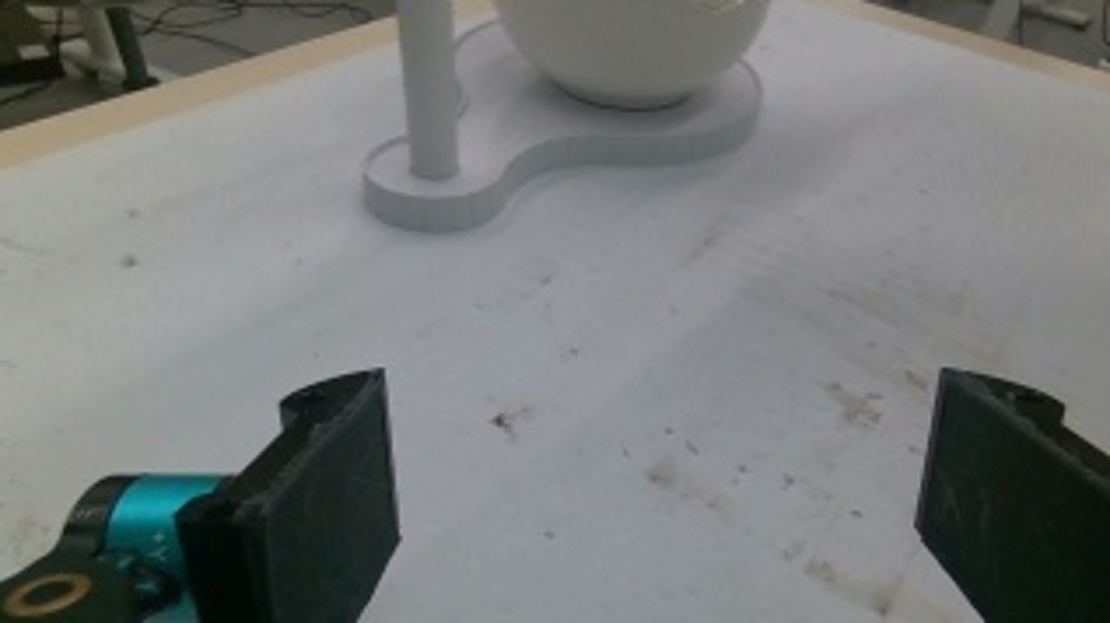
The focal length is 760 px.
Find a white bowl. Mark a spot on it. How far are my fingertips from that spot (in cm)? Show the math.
Where the fingertips would meet: at (656, 460), depth ≈ 11.4 cm
White bowl: at (632, 47), depth ≈ 33.3 cm
Ahead = object depth − fingertip depth = 33.3 − 11.4 = 21.9 cm
Right of the fingertips ≈ 0.8 cm
Down from the fingertips ≈ -16.7 cm
Total distance = √(ahead² + right² + down²) = √(21.9² + 0.8² + (-16.7)²) = 27.6 cm
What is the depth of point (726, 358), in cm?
26.8
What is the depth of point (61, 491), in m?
0.203
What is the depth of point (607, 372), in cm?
25.6
